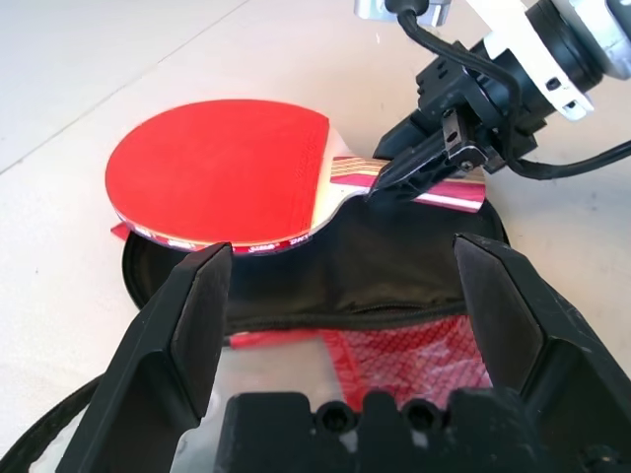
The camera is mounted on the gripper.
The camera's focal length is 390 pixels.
[request] Which is closer to where the photo was taken from, pixel (44, 328) or pixel (15, 167)?
[reply] pixel (44, 328)
[request] Which is closer to where the photo was taken from, pixel (153, 125) or pixel (511, 261)?
[reply] pixel (511, 261)
[request] Which is closer to where the photo was taken from, the case at pixel (345, 271) or pixel (190, 27)?
[reply] case at pixel (345, 271)
[request] Which is closer to where the photo was taken from, pixel (334, 81) or pixel (330, 206)?
[reply] pixel (330, 206)
[request] Please determine how far apart pixel (190, 27) and the case at pixel (345, 271) are. Measure in millimeters.
[reply] 436
[request] Pixel (334, 81) to pixel (153, 125), how far (millimeters)?
[reply] 215
